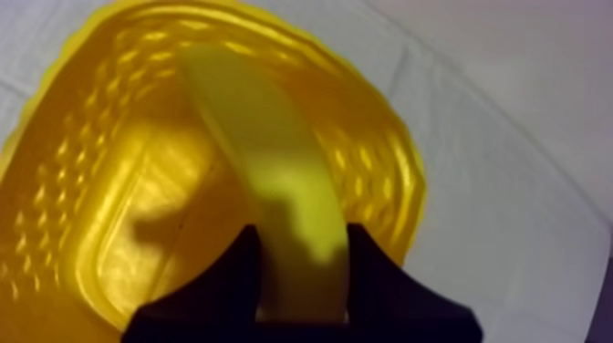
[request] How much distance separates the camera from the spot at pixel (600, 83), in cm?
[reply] About 25.6 cm from the camera.
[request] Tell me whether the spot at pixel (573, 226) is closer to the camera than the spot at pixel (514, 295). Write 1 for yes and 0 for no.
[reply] 0
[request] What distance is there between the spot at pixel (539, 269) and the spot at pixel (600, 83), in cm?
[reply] Around 23.5 cm.
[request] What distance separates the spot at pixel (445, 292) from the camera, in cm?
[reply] Approximately 30.7 cm.
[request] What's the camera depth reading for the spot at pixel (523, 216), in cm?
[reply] Looks like 35.4 cm.
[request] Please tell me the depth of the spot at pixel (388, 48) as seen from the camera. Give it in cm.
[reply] I'd say 29.7 cm.
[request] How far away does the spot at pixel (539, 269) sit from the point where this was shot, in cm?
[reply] It's 36.6 cm away.
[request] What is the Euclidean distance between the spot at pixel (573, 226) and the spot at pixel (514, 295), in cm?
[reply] It's about 16.1 cm.
